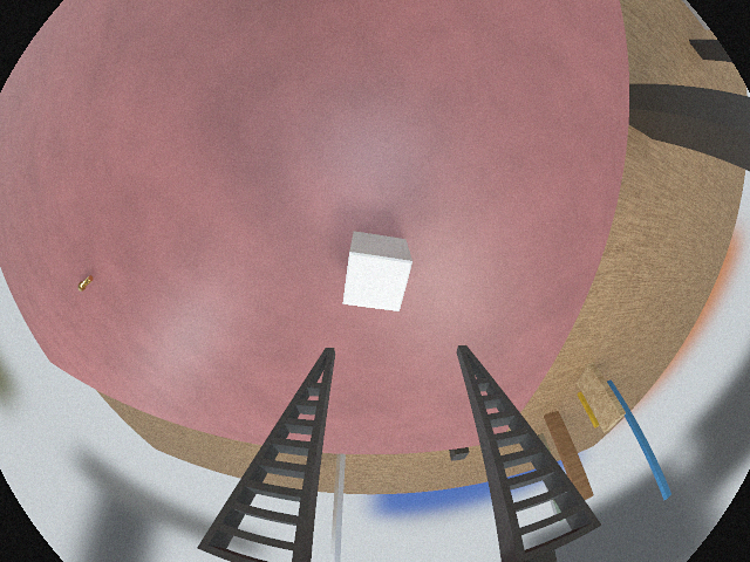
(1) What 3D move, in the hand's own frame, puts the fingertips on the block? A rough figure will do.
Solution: 1 centimetre left, then 3 centimetres up, then 3 centimetres forward
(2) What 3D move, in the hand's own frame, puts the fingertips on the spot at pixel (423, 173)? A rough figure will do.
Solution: 2 centimetres right, then 8 centimetres up, then 7 centimetres forward
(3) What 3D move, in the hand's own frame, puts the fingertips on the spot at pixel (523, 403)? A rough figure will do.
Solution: 20 centimetres right, then 20 centimetres down, then 7 centimetres forward
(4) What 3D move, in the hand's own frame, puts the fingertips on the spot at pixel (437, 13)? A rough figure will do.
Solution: 3 centimetres right, then 19 centimetres up, then 7 centimetres forward
